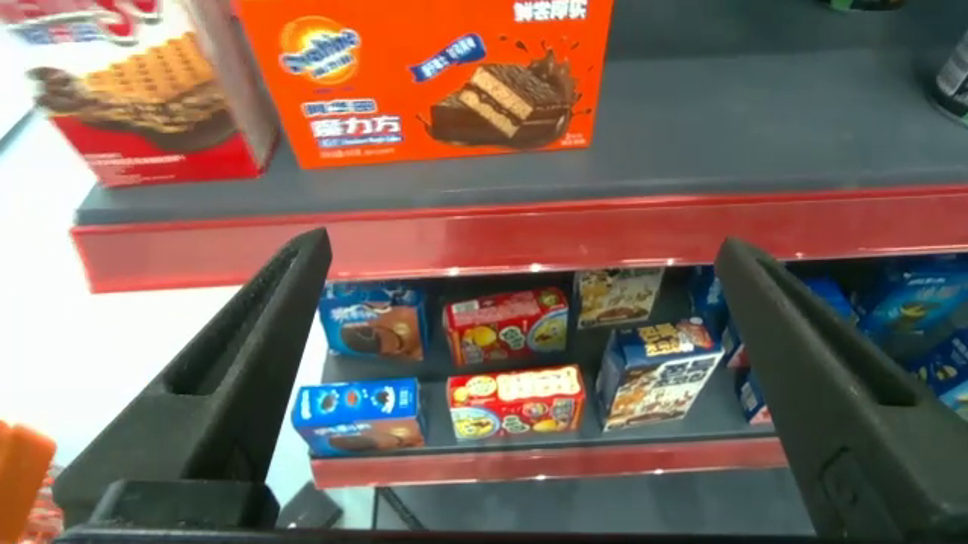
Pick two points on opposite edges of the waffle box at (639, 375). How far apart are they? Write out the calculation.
Physical span ≈ 12.5 cm
Opposite edges: (596, 383), (717, 362)
Span in pixels = √((717 − 596)² + (383 − 362)²) = 123 px
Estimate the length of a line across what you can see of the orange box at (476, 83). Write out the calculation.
Physical span ≈ 16.5 cm
Opposite edges: (266, 83), (598, 83)
Span in pixels = 598 − 266 = 332 px
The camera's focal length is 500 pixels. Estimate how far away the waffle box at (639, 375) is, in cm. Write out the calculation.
Distance from the camera = focal length × physical span ÷ span in pixels = 500 × 12.5 ÷ 123 = 50.8 cm
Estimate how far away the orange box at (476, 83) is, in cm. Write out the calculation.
Distance from the camera = focal length × physical span ÷ span in pixels = 500 × 16.5 ÷ 332 = 24.8 cm
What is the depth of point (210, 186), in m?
0.278
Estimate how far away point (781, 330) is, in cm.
10.0
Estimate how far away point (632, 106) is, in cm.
31.9
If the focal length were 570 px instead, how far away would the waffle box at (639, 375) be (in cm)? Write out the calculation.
Distance from the camera = focal length × physical span ÷ span in pixels = 570 × 12.5 ÷ 123 = 57.9 cm
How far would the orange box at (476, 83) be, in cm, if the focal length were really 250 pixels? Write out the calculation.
Distance from the camera = focal length × physical span ÷ span in pixels = 250 × 16.5 ÷ 332 = 12.4 cm
